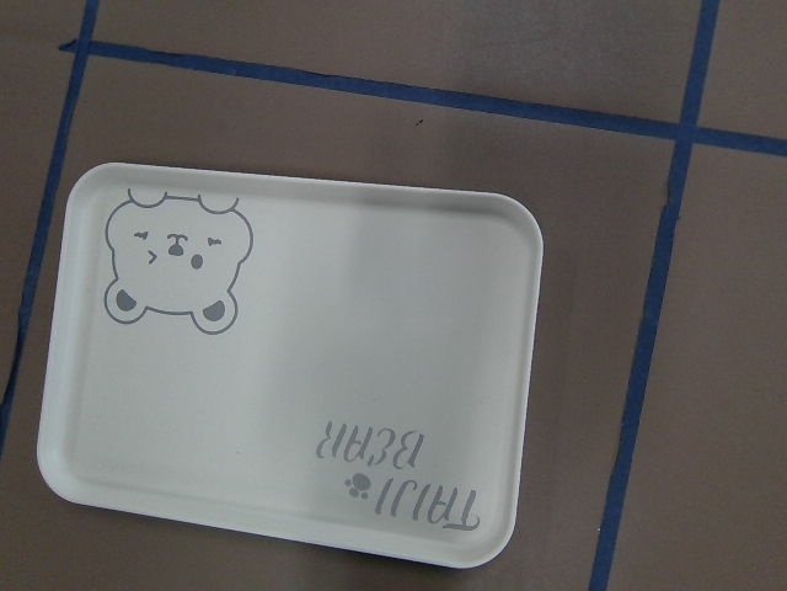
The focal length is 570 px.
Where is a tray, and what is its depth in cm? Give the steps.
Location: (290, 357)
Opposite edges: (51, 333), (527, 386)
Size in pixels = √((527 − 51)² + (386 − 333)²) = 479 px
Physical size ≈ 31.1 cm
Depth = focal length × physical size ÷ size in pixels = 570 × 31.1 ÷ 479 = 37.0 cm
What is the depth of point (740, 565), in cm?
32.7
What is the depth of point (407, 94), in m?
0.363
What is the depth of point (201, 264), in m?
0.374
